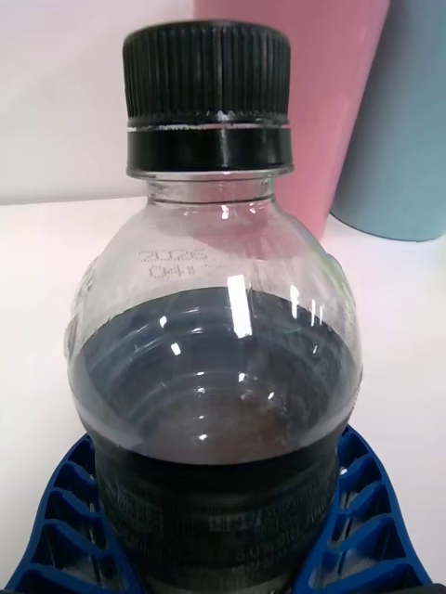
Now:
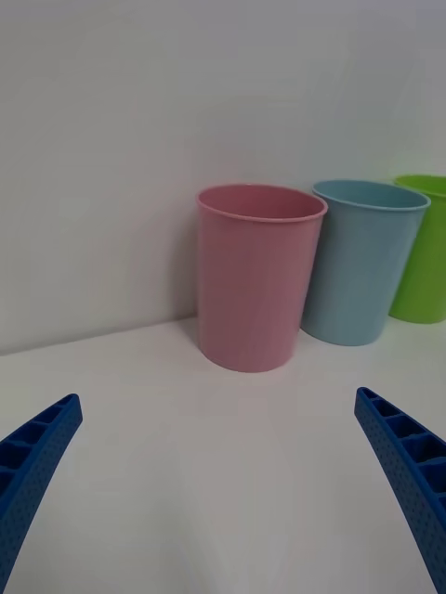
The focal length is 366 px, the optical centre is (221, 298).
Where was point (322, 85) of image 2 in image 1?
out of view
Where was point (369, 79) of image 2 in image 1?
out of view
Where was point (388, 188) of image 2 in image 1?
out of view
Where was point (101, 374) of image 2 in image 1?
[56, 238]
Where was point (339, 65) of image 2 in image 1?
out of view
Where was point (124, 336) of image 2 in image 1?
[100, 204]
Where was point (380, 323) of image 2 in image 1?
out of view
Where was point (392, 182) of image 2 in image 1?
out of view
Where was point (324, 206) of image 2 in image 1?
out of view
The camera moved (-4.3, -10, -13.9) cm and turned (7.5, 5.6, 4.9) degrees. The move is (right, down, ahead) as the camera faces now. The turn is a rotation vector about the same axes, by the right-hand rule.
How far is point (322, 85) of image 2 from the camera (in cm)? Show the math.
Match in image 1: out of view, so can't triangulate
Depth ~ 52.1 cm
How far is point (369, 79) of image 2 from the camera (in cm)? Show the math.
Match in image 1: out of view, so can't triangulate
Depth ~ 54.3 cm
